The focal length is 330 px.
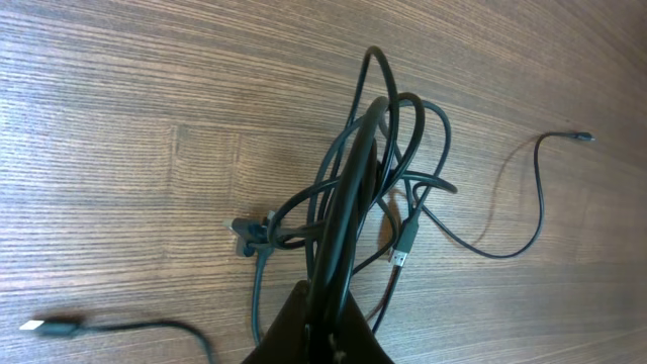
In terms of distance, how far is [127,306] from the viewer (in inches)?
7.54

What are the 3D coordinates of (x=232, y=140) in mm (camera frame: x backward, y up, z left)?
(-207, 27, 58)

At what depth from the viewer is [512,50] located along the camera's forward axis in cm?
31.5

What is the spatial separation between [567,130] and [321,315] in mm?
422

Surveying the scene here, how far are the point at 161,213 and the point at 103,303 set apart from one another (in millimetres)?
59

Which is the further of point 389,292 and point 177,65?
point 389,292

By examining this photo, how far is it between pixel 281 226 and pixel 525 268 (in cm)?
30.2

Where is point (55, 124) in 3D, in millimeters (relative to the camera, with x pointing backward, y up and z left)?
(-166, 30, 138)

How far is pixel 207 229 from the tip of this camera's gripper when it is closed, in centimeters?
13.3

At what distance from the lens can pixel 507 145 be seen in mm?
329

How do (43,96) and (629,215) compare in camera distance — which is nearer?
(43,96)

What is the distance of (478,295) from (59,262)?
35.1 centimetres

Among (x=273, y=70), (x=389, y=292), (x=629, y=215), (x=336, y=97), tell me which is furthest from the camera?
(x=629, y=215)

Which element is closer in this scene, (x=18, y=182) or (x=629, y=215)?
(x=18, y=182)

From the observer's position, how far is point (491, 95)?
30.9 centimetres

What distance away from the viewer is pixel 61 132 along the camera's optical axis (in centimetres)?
16.8

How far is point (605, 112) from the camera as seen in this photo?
40.5 cm

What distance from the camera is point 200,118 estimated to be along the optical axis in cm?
19.7

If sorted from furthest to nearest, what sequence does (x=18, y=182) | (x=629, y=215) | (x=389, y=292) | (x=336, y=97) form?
(x=629, y=215) > (x=389, y=292) > (x=336, y=97) > (x=18, y=182)

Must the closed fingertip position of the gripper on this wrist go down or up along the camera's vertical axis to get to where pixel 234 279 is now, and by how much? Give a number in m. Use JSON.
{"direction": "down", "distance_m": 0.031}

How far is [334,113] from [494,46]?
0.601 ft

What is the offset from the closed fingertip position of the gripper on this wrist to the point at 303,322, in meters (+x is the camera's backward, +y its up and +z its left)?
(0.027, 0.005, 0.003)

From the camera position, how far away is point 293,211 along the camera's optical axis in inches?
9.12

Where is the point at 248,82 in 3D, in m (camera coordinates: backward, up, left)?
(-0.207, 0.064, 0.048)

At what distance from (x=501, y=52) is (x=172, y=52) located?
0.287 m

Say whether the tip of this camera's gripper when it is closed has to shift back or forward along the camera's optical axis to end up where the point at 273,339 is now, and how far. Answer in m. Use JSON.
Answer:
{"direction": "back", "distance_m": 0.034}

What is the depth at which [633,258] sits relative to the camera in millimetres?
493
